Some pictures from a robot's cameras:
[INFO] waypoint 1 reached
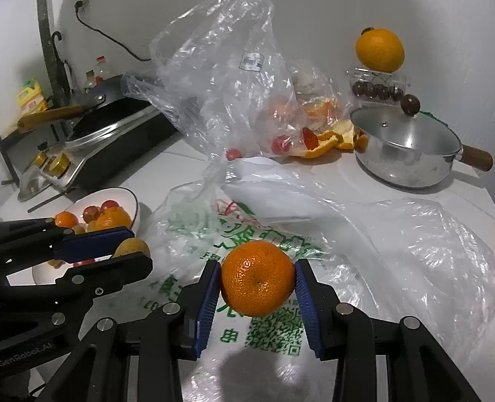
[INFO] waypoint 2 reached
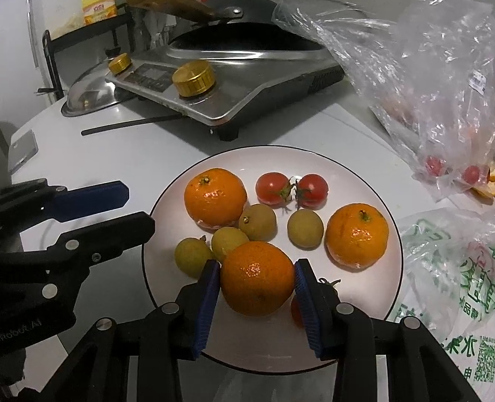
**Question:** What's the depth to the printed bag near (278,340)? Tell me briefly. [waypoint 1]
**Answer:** Roughly 5.7 inches.

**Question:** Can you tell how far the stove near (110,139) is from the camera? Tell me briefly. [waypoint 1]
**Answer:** I'd estimate 12.7 inches.

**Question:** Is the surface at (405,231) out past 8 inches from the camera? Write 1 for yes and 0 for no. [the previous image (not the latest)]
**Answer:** 0

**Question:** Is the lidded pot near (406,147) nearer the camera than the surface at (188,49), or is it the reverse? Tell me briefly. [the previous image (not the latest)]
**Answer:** That's the lidded pot near (406,147).

